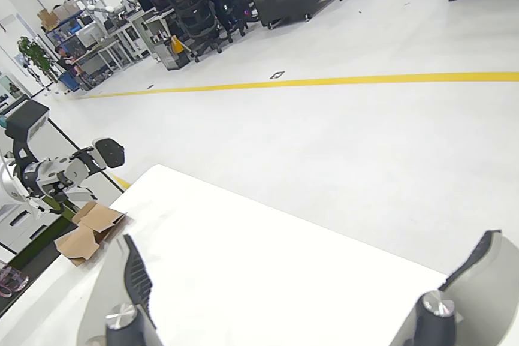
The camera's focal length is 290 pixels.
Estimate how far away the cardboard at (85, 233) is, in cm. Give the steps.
Actual span ≈ 13.5 cm
Edge pixels: (67, 257), (107, 207)
Span in pixels = √((107 - 67)² + (257 - 207)²) = 64 px
Distance = focal length × actual span / span in pixels = 290 × 13.5 / 64 = 61.2 cm
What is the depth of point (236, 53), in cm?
348.3
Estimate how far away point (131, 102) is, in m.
3.58
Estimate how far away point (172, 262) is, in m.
0.51
